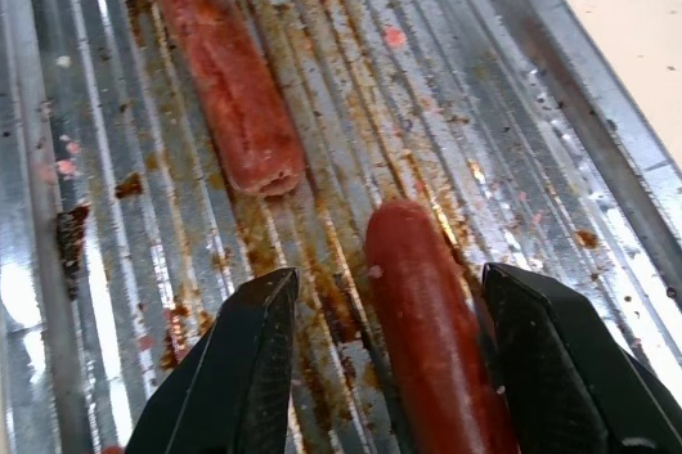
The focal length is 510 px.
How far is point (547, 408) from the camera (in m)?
0.069
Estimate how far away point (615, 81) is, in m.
0.131
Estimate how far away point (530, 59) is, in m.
0.136
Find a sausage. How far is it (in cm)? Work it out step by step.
Location: (246, 115)
Endpoints: (190, 71), (254, 45)
Apparent span = √((254 − 190)² + (71 − 45)²) = 69 px
Actual span ≈ 1.6 cm
Depth = focal length × actual span ÷ apparent span = 510 × 1.6 ÷ 69 = 11.8 cm
